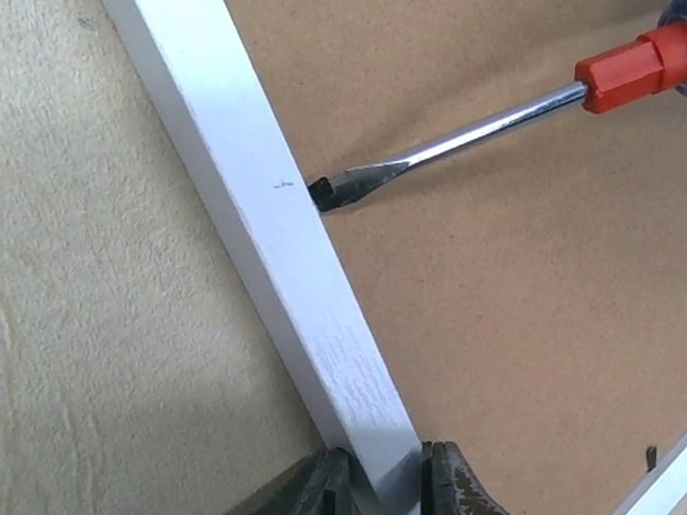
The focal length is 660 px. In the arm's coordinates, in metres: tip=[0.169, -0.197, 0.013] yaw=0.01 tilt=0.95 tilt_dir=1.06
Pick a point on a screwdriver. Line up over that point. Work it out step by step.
Screwdriver: pixel (681, 56)
Where the gripper would land: (385, 457)
Offset right in the picture ≈ 0.040 m
Offset up in the picture ≈ 0.084 m
Picture right, in the arm's axes = (cos(yaw), sin(yaw)) = (cos(0.01), sin(0.01)) = (1.000, 0.010)
Picture up, in the arm's axes = (-sin(yaw), cos(yaw)) = (-0.010, 1.000)
Move = offset right × picture right + offset up × picture up = 0.040 × (1.000, 0.010) + 0.084 × (-0.010, 1.000) = (0.039, 0.084) m
Goal = tip + move = (0.169, -0.197) + (0.039, 0.084) = (0.208, -0.113) m
Length of the move = √(0.039² + 0.084²) = 0.093 m
Lined up already (within 0.02 m)? 0.093 ≥ 0.02, so no
